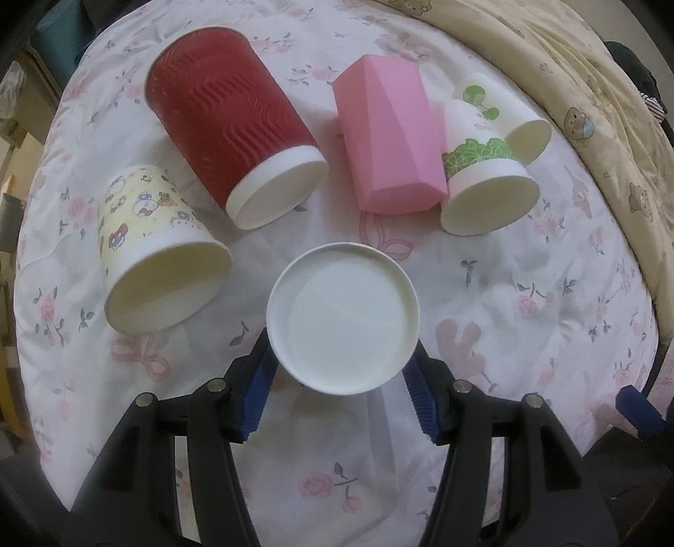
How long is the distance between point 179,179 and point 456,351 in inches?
8.73

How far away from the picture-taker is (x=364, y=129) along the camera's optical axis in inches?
5.10

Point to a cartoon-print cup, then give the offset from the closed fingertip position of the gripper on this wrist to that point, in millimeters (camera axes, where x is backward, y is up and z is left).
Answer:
[156,253], offset (53, 41, 66)

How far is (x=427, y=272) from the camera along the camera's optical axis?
0.160 m

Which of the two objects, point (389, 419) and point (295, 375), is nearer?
point (295, 375)

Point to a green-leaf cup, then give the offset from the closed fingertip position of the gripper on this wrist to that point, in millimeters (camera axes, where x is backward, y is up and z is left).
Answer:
[485, 185], offset (11, 81, -80)

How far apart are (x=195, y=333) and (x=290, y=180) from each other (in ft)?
0.340

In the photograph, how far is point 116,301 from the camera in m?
0.078

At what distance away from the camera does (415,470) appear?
123mm

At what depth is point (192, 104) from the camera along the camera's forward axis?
10.2 cm

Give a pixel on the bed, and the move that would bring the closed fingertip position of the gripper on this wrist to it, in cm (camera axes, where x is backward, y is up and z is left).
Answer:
(527, 337), offset (-2.7, -1.7, -14.6)

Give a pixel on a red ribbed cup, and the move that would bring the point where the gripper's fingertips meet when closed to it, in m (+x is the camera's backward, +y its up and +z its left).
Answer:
(236,139), offset (0.025, 0.097, 0.048)

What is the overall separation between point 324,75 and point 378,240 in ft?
0.568

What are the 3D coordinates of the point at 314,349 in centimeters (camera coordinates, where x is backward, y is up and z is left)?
(-7.8, -2.5, 0.8)

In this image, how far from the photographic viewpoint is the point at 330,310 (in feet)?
0.266

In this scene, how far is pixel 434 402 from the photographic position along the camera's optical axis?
70 millimetres

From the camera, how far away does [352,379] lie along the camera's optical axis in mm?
77

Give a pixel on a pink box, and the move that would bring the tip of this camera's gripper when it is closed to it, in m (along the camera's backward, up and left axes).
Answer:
(390, 139), offset (0.009, 0.103, -0.027)

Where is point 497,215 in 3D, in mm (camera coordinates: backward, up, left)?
(-150, 37, -108)

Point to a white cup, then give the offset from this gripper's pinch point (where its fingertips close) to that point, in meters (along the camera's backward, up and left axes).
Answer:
[514, 122], offset (-0.006, 0.145, -0.131)

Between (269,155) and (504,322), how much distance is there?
0.609 ft

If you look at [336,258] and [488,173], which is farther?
[488,173]

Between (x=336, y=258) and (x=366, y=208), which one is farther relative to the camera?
(x=366, y=208)
